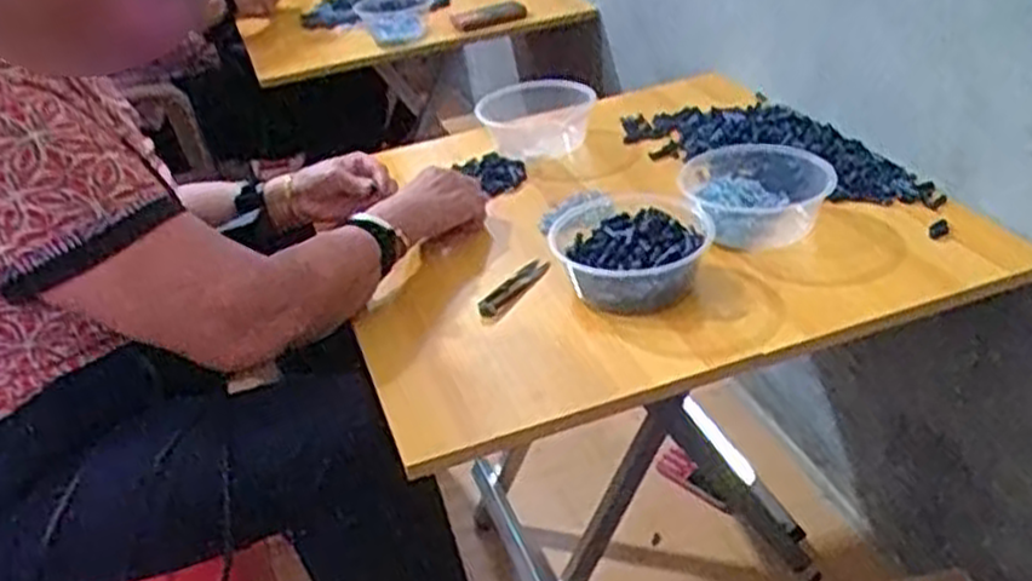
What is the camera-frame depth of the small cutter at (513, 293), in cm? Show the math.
Opposite edges: (481, 317), (549, 261)
Real span across the view ≈ 8.6 cm
Span in the image = sqrt((549 - 481)^2 + (317 - 261)^2) = 88 px
Focal length ≈ 940 px
Distance = focal length * real span / span in the image = 940 * 8.6 / 88 = 91.9 cm
